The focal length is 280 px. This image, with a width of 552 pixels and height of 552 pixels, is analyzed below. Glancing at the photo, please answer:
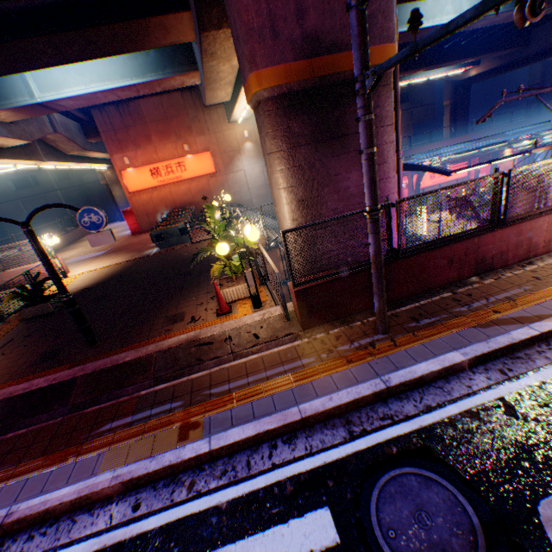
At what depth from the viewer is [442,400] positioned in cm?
403

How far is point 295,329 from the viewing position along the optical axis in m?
5.93

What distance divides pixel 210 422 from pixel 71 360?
4.46 m

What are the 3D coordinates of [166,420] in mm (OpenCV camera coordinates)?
(-1805, 2372, 4531)

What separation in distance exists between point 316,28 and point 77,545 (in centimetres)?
897

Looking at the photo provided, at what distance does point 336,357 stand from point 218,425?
7.48ft

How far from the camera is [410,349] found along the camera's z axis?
480 centimetres

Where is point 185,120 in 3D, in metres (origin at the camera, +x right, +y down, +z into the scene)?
(-6.58, -11.36, 20.14)

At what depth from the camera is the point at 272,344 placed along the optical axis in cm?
571

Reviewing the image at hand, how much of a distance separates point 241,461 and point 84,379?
4.04 m

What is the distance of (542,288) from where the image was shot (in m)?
5.52

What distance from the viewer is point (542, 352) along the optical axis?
14.4ft

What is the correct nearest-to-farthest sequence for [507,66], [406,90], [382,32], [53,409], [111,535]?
[111,535] → [53,409] → [382,32] → [507,66] → [406,90]

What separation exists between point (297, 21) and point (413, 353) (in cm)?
651

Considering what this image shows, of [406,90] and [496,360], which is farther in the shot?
[406,90]

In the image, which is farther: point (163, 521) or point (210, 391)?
point (210, 391)

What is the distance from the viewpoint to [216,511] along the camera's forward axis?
337 cm

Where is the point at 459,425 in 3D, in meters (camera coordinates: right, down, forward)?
(2.43, 1.99, 3.67)

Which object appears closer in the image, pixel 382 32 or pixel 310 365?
pixel 310 365

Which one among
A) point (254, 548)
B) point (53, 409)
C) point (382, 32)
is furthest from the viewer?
point (382, 32)

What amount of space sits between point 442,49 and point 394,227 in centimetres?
2920

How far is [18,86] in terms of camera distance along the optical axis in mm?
11922

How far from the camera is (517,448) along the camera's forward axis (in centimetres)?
328
